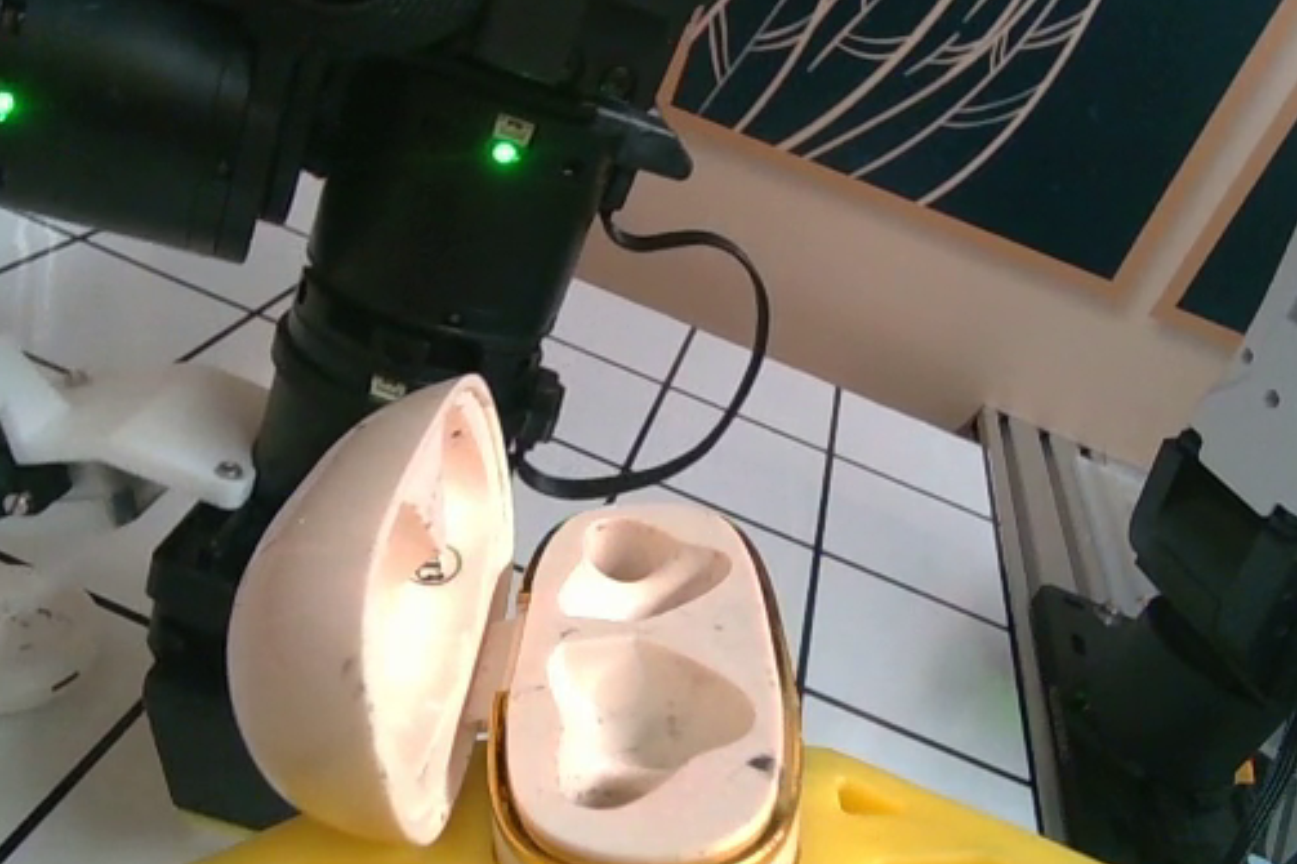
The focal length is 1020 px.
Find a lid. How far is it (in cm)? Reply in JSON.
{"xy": [377, 581], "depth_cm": 6.8}
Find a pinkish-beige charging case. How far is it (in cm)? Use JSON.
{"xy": [635, 700], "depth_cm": 8.1}
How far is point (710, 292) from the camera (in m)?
0.717
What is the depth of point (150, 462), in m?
0.224
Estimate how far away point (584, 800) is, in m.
0.071
